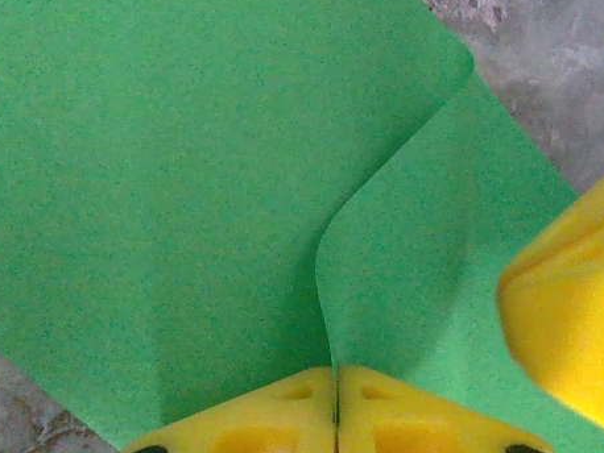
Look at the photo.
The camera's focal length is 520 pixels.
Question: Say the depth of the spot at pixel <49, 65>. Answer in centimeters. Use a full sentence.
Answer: The spot at pixel <49, 65> lies at roughly 7.6 centimeters from the camera.

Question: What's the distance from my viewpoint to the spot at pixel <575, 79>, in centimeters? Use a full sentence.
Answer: Measured from the camera, the spot at pixel <575, 79> is 11.6 centimeters away.

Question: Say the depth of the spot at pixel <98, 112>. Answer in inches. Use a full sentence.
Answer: The camera sees the spot at pixel <98, 112> at a depth of 3.1 inches.

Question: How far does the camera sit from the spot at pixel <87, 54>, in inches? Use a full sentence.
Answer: Seen from the camera, the spot at pixel <87, 54> lies at a depth of 3.1 inches.

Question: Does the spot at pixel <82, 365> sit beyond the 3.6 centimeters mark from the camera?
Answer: Yes

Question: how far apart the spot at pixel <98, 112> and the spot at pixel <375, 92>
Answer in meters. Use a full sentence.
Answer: The real-world distance between the spot at pixel <98, 112> and the spot at pixel <375, 92> is approximately 0.048 meters.

